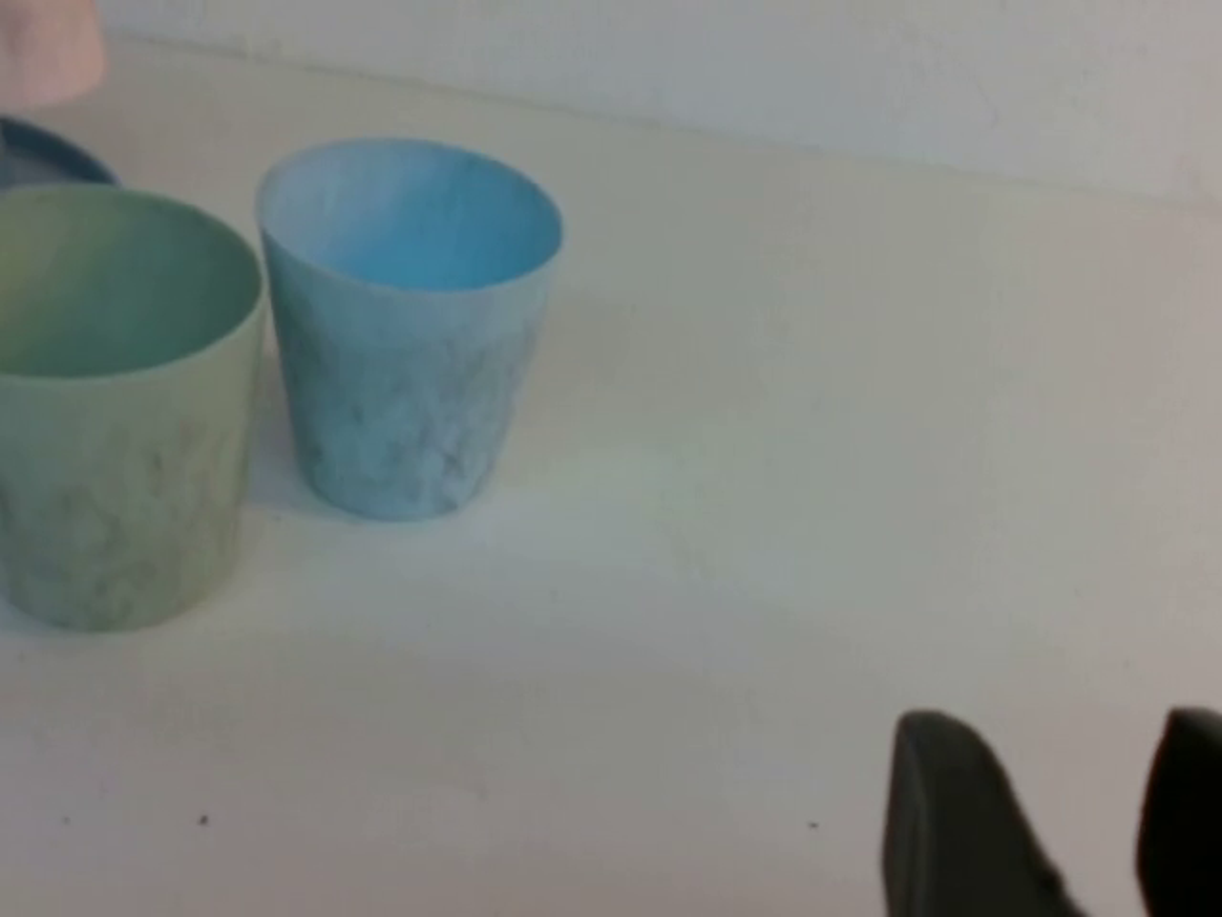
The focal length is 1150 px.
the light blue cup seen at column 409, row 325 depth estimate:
28.9 cm.
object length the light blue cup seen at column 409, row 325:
10.9 cm.
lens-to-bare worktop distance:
39.7 cm.
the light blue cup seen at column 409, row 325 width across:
7.3 cm.
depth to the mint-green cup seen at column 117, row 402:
24.2 cm.
